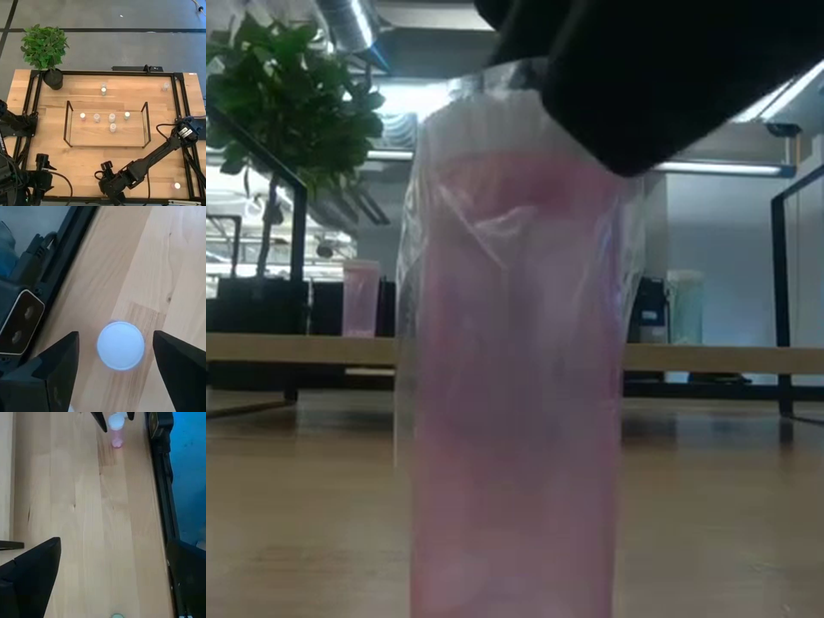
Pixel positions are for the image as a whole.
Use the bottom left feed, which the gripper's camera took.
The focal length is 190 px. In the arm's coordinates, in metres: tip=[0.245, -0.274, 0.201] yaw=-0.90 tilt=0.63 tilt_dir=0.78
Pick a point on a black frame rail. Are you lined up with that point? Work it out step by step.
Black frame rail: pixel (163, 498)
Spot straight below the gripper: (113, 562)
Error right in the picture ≈ 0.088 m
Error up in the picture ≈ 0.108 m
Picture right, in the arm's axes = (cos(yaw), sin(yaw)) = (cos(-0.90), sin(-0.90)) = (0.622, -0.783)
Picture up, in the arm's axes = (-sin(yaw), cos(yaw)) = (0.783, 0.622)
Move = error right * picture right + error up * picture up = 0.088 * (0.622, -0.783) + 0.108 * (0.783, 0.622) = (0.139, -0.002) m
New position = tip + move = (0.245, -0.274) + (0.139, -0.002) = (0.384, -0.276) m
Length of the move = sqrt(0.139^2 + (-0.002)^2) = 0.139 m
Lined up (within 0.02 m)? 0.139 >= 0.02, so no
